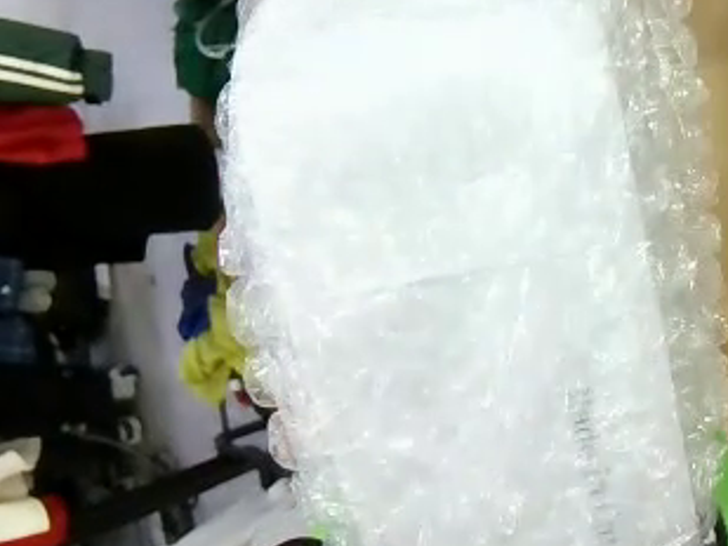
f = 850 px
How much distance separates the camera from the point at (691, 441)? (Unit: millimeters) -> The depth is 102 millimeters.
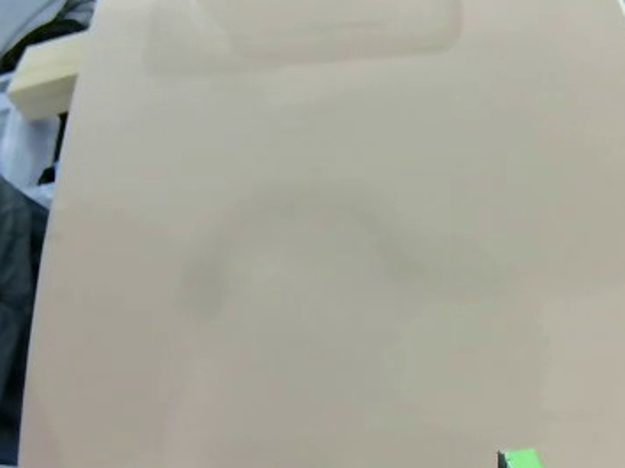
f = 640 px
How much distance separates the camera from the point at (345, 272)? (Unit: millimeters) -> The depth is 527 millimeters.
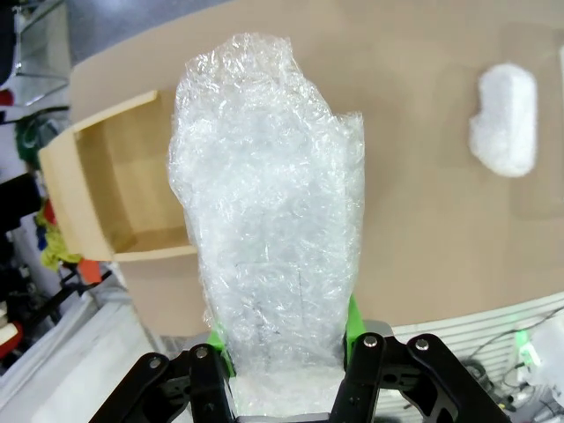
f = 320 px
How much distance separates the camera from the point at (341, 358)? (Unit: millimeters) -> The depth is 116 millimeters.
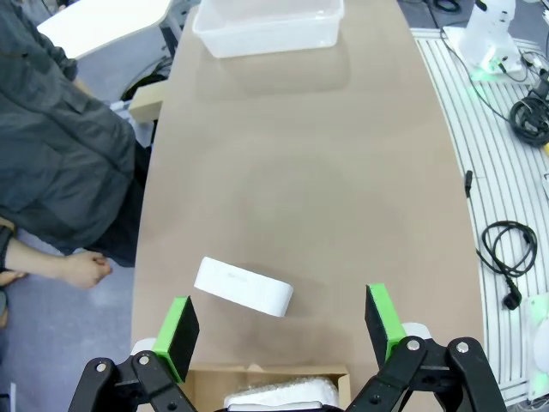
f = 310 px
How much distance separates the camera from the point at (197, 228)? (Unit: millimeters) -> The depth is 536 millimeters.
